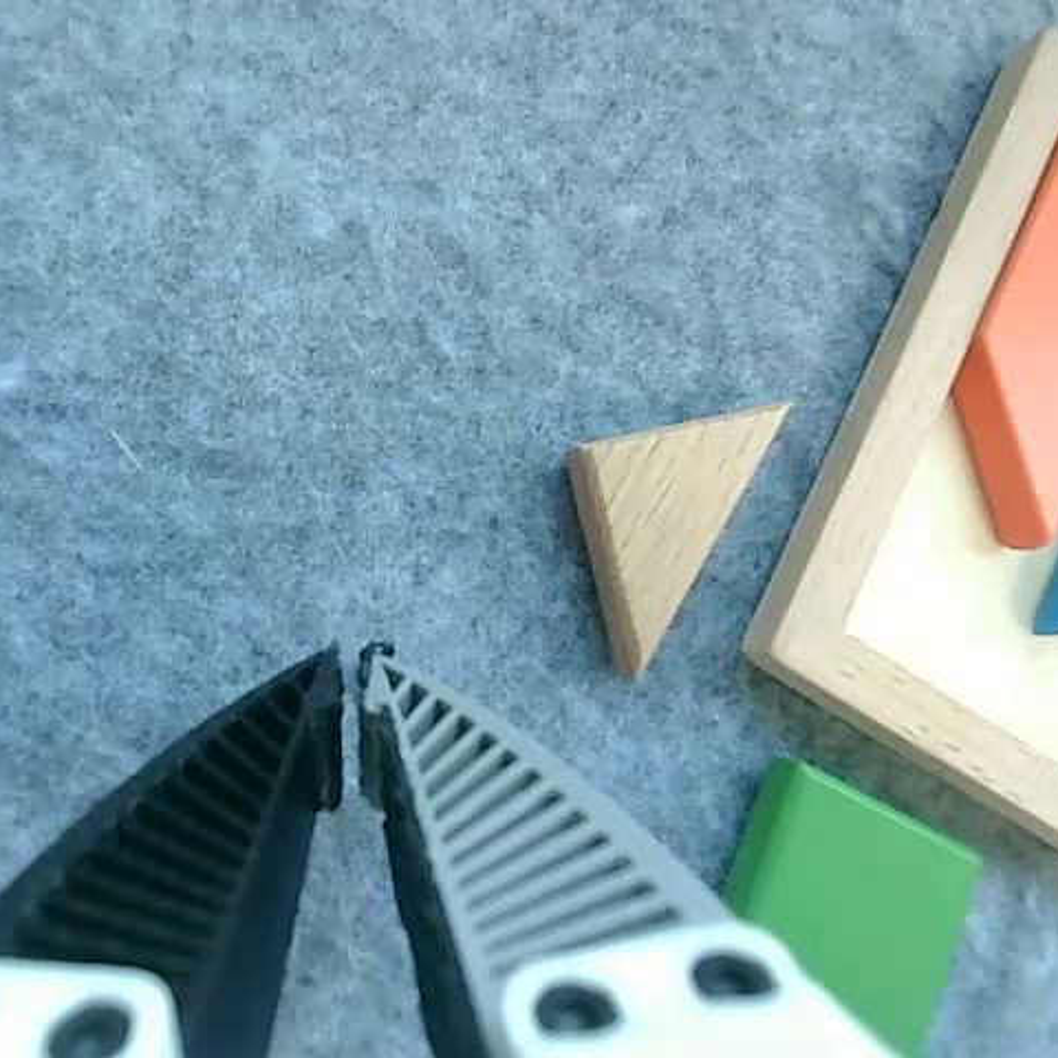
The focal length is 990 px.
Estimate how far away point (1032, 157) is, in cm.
16.1
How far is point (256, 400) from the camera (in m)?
0.140
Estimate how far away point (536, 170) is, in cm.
15.3
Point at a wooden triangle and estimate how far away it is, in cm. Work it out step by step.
Pixel: (657, 490)
Opposite edges: (569, 462), (713, 543)
Size in pixels = √((713 - 569)² + (543 - 462)²) = 165 px
Actual size ≈ 2.4 cm
Depth = focal length × actual size / size in pixels = 990 × 2.4 / 165 = 14.4 cm
